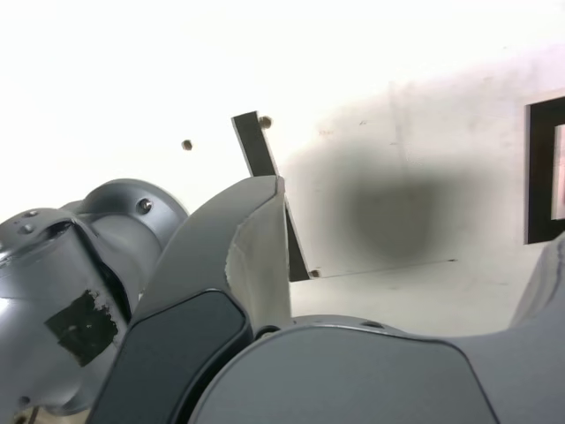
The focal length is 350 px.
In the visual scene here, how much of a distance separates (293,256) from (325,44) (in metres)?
0.164

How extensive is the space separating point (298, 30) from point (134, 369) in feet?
0.706

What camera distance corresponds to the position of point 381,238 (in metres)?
0.274

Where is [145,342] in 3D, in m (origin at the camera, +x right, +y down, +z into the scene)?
(-0.026, 0.025, 0.066)

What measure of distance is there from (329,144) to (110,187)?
17.7 cm

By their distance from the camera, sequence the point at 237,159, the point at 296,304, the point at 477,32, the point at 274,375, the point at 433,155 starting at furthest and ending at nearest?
the point at 296,304 → the point at 237,159 → the point at 433,155 → the point at 477,32 → the point at 274,375

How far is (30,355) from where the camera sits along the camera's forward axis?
183 mm

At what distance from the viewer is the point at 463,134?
0.757 feet

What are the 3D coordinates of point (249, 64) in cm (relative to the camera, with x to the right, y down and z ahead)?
(-2.0, -9.9, 23.0)

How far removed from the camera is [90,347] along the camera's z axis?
20.8 centimetres

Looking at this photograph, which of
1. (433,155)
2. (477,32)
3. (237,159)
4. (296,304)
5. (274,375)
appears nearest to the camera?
(274,375)

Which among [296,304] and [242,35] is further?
[296,304]

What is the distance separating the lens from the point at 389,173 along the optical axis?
0.250 metres

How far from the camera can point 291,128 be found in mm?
246

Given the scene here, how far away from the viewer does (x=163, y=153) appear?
0.269m

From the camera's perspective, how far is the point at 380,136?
9.41 inches

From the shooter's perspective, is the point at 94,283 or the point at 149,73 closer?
the point at 94,283

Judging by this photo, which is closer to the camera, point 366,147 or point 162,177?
point 366,147

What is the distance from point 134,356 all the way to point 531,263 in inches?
11.85

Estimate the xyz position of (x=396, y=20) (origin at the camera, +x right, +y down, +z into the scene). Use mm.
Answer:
(71, -116, 207)

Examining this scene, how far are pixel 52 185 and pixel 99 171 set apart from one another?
5.1 centimetres

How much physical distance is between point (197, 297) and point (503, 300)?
0.299 metres

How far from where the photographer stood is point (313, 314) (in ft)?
1.046
